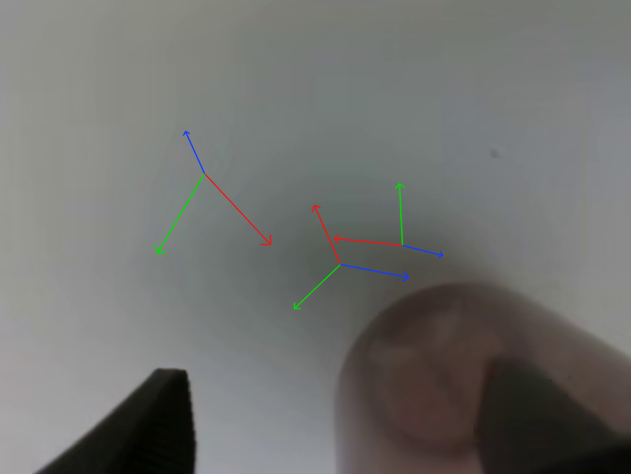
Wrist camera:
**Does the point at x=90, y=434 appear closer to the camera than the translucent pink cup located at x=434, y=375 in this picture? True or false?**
True

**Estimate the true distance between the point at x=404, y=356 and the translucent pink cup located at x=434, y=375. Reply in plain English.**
My estimate is 0.9 cm.

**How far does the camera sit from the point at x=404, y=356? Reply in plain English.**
The point at x=404, y=356 sits about 16.3 cm away.

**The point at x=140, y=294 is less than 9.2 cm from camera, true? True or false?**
False

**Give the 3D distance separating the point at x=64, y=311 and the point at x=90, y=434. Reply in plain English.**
Roughly 7.0 cm in a straight line.

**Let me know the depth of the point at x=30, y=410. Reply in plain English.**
Roughly 16.0 cm from the viewpoint.

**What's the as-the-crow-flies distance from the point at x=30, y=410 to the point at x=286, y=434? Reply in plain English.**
6.8 cm

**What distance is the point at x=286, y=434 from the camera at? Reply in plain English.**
The camera is 16.4 cm from the point at x=286, y=434.

